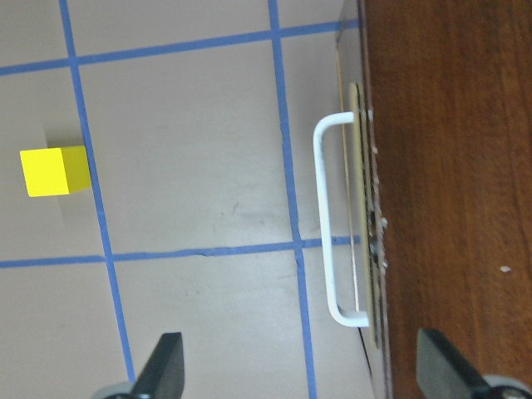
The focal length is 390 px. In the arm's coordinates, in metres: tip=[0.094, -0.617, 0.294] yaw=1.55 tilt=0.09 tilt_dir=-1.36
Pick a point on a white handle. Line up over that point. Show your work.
White handle: pixel (347, 317)
Where the gripper would land: (303, 214)
Gap right in the picture ≈ 0.038 m
Gap up in the picture ≈ -0.067 m
Picture right, in the arm's axes = (cos(yaw), sin(yaw)) = (cos(1.55), sin(1.55)) = (0.021, 1.000)
Picture up, in the arm's axes = (-sin(yaw), cos(yaw)) = (-1.000, 0.021)
Move = gap right · picture right + gap up · picture up = 0.038 · (0.021, 1.000) + (-0.067) · (-1.000, 0.021) = (0.068, 0.037) m
New position = tip + move = (0.094, -0.617) + (0.068, 0.037) = (0.162, -0.580) m
Distance to move = √(0.068² + 0.037²) = 0.077 m
Lined up to begin with (within 0.02 m)? 0.077 ≥ 0.02, so no
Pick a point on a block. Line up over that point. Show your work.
Block: pixel (54, 170)
Where the gripper would land: (303, 214)
Gap right in the picture ≈ -0.275 m
Gap up in the picture ≈ 0.058 m
Picture right, in the arm's axes = (cos(yaw), sin(yaw)) = (cos(1.55), sin(1.55)) = (0.021, 1.000)
Picture up, in the arm's axes = (-sin(yaw), cos(yaw)) = (-1.000, 0.021)
Move = gap right · picture right + gap up · picture up = -0.275 · (0.021, 1.000) + 0.058 · (-1.000, 0.021) = (-0.064, -0.274) m
New position = tip + move = (0.094, -0.617) + (-0.064, -0.274) = (0.030, -0.891) m
Distance to move = √((-0.064)² + (-0.274)²) = 0.281 m
Lined up to begin with (within 0.02 m)? 0.281 ≥ 0.02, so no
